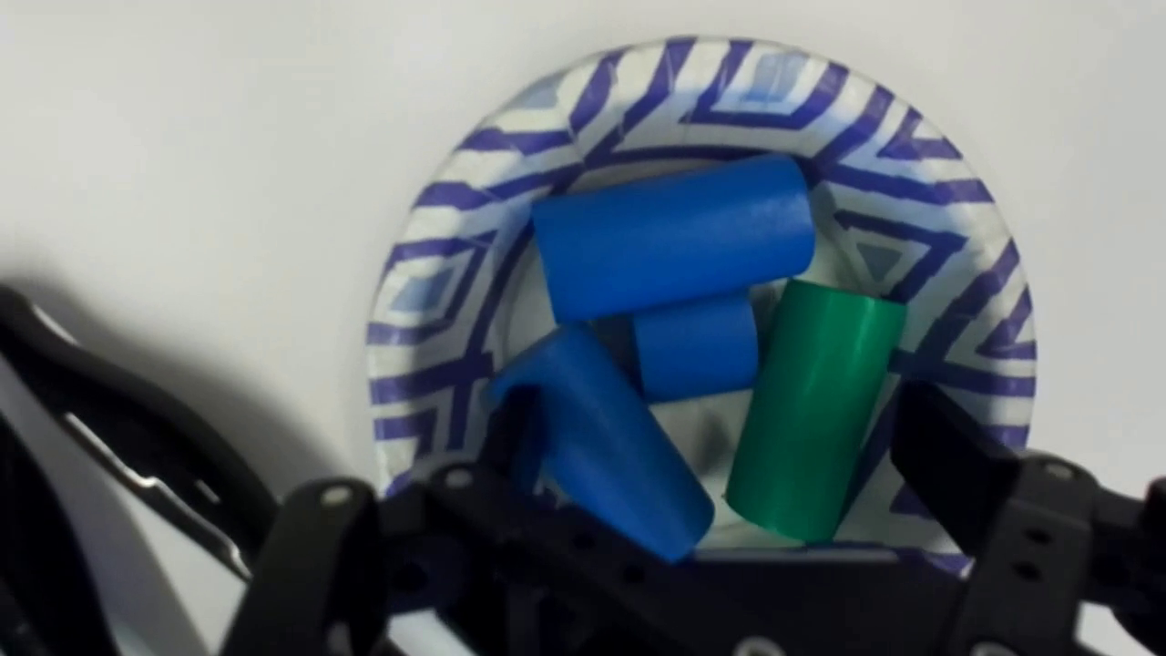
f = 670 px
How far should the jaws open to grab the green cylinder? 2.9 centimetres
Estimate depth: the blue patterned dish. 14.2 centimetres
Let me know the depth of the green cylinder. 16.0 centimetres
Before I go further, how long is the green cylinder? 6.1 centimetres
